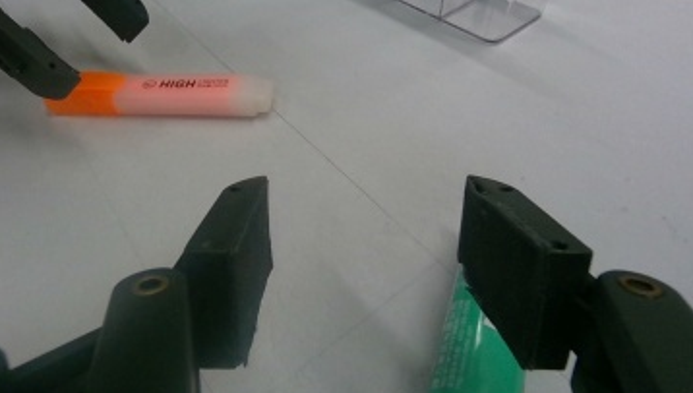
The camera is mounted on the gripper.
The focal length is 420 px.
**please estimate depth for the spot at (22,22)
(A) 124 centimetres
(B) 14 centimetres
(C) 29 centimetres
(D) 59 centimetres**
C

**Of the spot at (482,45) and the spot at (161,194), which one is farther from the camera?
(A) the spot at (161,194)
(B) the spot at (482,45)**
B

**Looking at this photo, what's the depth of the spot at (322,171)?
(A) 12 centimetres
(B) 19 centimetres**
B

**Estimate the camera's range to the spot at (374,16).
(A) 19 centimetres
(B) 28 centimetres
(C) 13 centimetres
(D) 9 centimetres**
B

